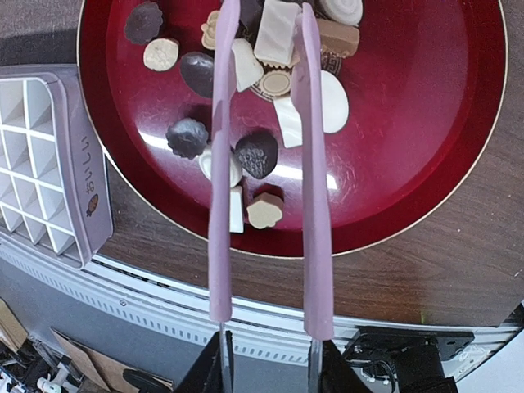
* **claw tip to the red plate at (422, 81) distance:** 18 cm
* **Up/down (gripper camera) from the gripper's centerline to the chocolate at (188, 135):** up
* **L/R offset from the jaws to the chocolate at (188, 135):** left by 5 cm
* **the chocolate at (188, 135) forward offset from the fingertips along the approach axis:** 12 cm
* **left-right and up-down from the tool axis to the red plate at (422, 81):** right by 11 cm, then up by 9 cm
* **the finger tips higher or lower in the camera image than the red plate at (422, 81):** lower
